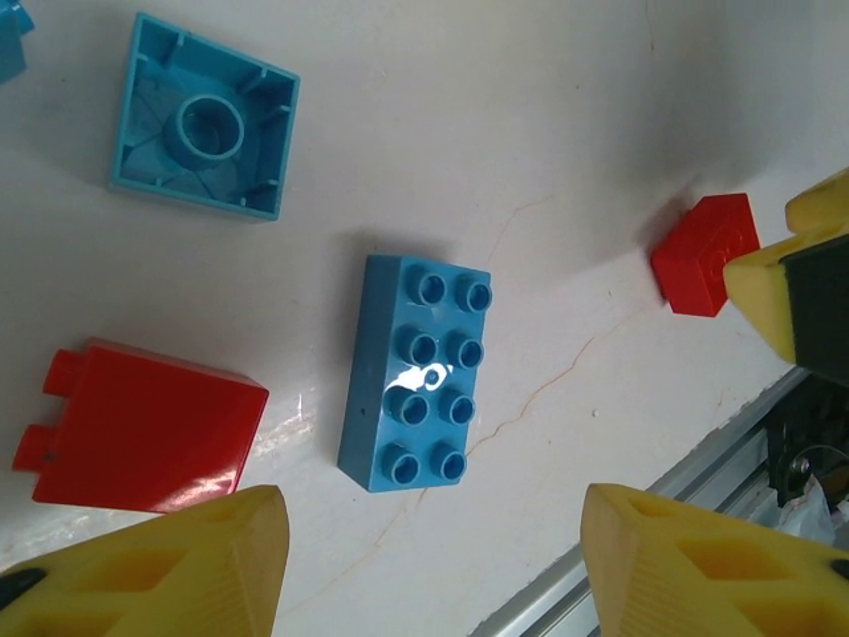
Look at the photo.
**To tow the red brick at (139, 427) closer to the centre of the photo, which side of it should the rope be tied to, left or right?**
Right.

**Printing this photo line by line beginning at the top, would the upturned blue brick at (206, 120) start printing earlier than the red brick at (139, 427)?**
Yes.

